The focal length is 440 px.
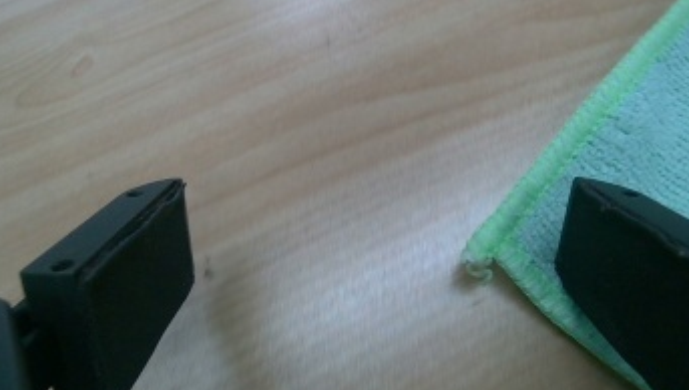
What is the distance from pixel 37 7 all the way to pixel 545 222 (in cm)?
19.1

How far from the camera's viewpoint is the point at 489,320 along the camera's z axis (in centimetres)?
9.7

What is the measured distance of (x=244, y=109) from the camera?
132mm

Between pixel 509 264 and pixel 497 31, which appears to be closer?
pixel 509 264

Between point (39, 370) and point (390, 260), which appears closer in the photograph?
point (39, 370)

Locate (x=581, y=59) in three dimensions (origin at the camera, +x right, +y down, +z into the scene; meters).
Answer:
(0.068, -0.039, 0.126)

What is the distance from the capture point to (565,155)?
10.1 centimetres

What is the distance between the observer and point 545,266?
0.094 metres

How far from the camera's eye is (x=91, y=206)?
12.3 centimetres

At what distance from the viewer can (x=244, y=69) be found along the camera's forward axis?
13.9 cm

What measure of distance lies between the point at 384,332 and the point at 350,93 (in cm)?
6.9

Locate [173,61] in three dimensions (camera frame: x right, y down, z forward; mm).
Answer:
(-56, -44, 144)

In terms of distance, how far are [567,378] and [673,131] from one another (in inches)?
2.46

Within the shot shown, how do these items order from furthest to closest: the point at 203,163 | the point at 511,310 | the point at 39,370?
the point at 203,163 > the point at 511,310 > the point at 39,370

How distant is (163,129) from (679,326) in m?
0.131

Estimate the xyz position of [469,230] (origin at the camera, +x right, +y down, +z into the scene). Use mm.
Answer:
(31, 9, 107)

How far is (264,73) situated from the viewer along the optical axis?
13.7 centimetres

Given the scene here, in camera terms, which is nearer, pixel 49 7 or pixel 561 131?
pixel 561 131

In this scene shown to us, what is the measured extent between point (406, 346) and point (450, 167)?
0.155ft

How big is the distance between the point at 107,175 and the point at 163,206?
0.056 metres

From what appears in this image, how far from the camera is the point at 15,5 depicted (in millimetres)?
168

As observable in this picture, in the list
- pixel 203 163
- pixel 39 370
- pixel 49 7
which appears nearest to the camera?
pixel 39 370

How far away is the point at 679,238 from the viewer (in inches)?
2.58
